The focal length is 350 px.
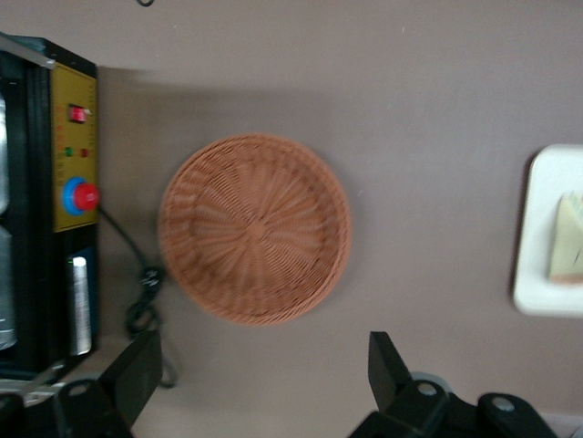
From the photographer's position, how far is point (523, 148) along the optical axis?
54.7 cm

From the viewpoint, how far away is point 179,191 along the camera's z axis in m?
0.541

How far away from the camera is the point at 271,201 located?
56.4 cm

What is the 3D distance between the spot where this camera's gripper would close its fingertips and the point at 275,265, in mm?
418

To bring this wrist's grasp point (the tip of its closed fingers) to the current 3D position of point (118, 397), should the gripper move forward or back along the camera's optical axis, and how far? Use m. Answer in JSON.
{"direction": "back", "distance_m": 0.050}

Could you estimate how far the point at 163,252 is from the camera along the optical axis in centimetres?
55.0

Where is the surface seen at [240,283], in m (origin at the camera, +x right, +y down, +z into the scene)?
(-0.090, 0.099, 0.589)

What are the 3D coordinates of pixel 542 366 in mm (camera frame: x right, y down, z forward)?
(423, 242, 597)

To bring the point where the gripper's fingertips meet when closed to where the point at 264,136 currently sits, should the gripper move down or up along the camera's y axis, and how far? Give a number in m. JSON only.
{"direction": "up", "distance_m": 0.178}

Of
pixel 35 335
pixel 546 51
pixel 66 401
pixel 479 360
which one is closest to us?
pixel 66 401

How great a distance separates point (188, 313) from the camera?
0.620 m

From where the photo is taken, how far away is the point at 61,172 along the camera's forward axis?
0.488 meters

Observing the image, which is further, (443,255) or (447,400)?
(443,255)

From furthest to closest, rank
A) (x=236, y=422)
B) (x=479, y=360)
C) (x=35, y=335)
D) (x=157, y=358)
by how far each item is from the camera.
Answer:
(x=236, y=422) → (x=479, y=360) → (x=35, y=335) → (x=157, y=358)

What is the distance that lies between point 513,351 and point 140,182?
69.2 centimetres

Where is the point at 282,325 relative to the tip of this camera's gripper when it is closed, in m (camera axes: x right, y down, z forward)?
(-0.007, 0.124, 0.450)

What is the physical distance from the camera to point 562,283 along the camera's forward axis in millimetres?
572

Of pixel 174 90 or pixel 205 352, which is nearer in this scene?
pixel 174 90

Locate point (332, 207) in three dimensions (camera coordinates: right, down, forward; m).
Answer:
(0.059, -0.024, 0.532)

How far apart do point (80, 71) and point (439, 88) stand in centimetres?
53.8

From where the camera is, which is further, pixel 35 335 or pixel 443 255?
pixel 443 255

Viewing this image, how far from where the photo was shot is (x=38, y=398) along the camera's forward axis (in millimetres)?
525

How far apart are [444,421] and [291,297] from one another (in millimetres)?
476

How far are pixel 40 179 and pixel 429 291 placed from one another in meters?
0.600

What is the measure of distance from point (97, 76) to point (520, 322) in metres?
0.803

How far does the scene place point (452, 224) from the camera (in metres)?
0.571

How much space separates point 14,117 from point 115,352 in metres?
0.418
